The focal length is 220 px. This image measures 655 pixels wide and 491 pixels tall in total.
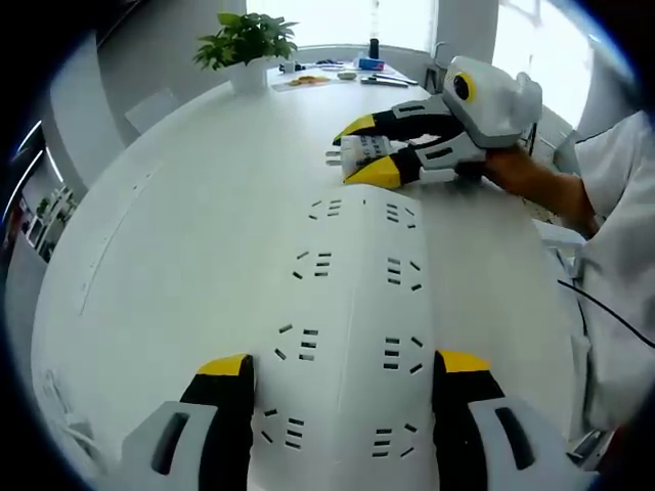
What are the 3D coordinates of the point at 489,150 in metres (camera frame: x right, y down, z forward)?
(0.139, -0.095, 0.143)

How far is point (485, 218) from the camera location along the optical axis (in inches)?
7.13

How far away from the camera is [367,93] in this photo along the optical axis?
0.426m

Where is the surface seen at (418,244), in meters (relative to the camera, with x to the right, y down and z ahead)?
(0.051, -0.007, 0.130)

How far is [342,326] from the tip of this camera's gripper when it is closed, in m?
0.034

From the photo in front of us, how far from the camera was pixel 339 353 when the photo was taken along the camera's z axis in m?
0.090

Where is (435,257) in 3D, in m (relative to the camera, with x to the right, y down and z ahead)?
(0.077, 0.001, 0.157)

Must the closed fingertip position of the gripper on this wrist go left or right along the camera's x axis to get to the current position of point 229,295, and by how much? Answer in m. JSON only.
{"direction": "left", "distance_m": 0.076}

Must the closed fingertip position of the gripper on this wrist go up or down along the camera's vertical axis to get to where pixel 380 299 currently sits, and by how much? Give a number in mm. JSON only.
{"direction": "up", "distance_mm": 29}

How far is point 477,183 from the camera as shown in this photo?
213 millimetres

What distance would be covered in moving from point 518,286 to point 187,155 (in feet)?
1.600

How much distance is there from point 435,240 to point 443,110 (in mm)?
132

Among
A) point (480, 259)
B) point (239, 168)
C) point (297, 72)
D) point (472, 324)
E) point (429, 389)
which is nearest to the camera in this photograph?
point (429, 389)

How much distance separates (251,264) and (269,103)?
45.3 cm

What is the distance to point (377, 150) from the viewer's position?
18.0 cm

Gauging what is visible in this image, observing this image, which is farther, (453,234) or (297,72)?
(297,72)

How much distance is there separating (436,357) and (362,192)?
0.380ft

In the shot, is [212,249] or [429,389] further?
[212,249]

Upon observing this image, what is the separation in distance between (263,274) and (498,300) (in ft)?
0.603

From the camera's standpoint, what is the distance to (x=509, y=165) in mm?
148

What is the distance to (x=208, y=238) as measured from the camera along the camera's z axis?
174 millimetres

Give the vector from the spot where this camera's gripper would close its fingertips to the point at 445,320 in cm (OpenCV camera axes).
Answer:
(7.6, -0.6, 0.5)

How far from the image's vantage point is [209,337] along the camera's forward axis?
12.5 centimetres

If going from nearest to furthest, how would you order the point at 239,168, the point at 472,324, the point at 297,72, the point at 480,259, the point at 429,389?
the point at 429,389
the point at 472,324
the point at 480,259
the point at 239,168
the point at 297,72

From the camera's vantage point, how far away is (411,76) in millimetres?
1637

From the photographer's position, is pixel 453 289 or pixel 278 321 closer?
pixel 278 321
